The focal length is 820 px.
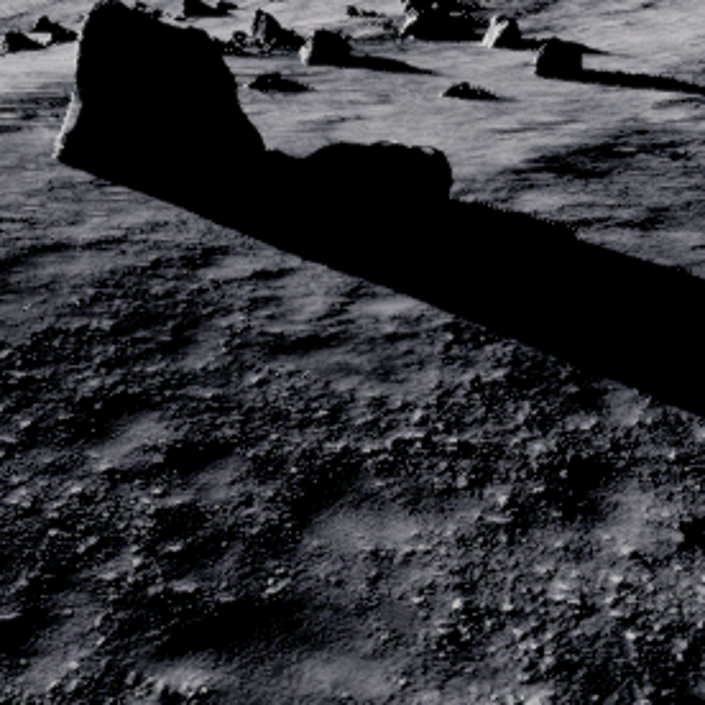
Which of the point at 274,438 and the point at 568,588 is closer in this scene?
the point at 568,588

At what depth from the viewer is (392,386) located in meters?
8.43

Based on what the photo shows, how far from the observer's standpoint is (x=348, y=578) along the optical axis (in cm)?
596

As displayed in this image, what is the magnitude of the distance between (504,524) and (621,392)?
105 inches

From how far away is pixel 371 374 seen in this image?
861cm

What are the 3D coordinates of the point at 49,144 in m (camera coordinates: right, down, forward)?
(-5.98, -4.06, 15.79)

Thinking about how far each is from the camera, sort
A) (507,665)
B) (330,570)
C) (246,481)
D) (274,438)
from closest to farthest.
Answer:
(507,665), (330,570), (246,481), (274,438)

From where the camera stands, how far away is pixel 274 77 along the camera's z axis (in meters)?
26.1

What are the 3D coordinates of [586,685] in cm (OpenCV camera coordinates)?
(145, 216, 542)

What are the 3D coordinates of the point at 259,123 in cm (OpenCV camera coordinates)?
(-233, -522, 1978)

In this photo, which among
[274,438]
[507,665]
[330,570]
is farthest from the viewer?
[274,438]

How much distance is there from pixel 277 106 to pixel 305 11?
3234 cm

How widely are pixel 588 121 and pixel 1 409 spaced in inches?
685

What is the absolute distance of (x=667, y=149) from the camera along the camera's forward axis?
729 inches

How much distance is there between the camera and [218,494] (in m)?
6.60

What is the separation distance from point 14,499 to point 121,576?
123 centimetres

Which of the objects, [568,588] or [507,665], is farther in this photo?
[568,588]

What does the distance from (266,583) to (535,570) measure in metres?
2.00

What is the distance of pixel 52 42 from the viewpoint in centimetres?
4908

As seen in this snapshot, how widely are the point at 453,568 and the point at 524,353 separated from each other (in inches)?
143

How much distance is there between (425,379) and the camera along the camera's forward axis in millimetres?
8629

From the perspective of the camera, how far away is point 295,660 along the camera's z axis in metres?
5.23

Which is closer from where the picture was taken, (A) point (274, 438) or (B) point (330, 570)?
(B) point (330, 570)
